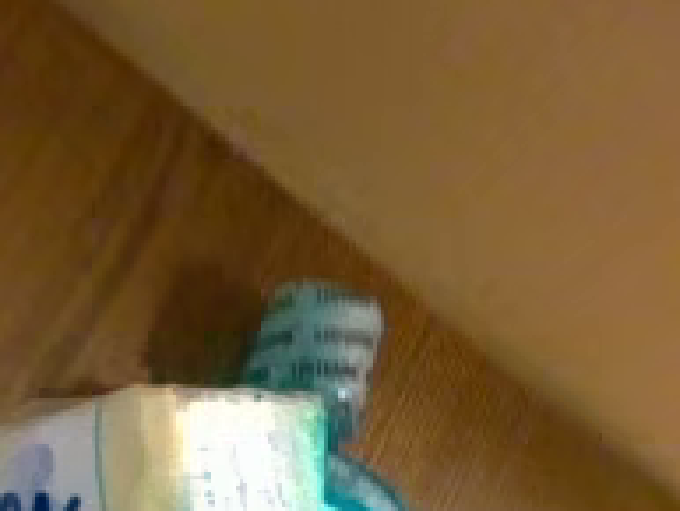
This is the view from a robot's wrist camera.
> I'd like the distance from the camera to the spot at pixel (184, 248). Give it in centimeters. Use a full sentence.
Looking through the camera, the spot at pixel (184, 248) is about 31.4 cm away.
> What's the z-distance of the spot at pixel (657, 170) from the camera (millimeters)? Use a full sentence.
Measured from the camera, the spot at pixel (657, 170) is 269 mm away.
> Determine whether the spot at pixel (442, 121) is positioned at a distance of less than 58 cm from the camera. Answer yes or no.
Yes
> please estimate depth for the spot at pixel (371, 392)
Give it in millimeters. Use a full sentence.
The spot at pixel (371, 392) has a depth from the camera of 335 mm.
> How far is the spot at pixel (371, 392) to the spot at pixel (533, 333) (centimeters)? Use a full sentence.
Taking depth into account, the spot at pixel (371, 392) and the spot at pixel (533, 333) are 5.1 cm apart.
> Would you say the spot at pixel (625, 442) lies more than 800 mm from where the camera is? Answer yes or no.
No
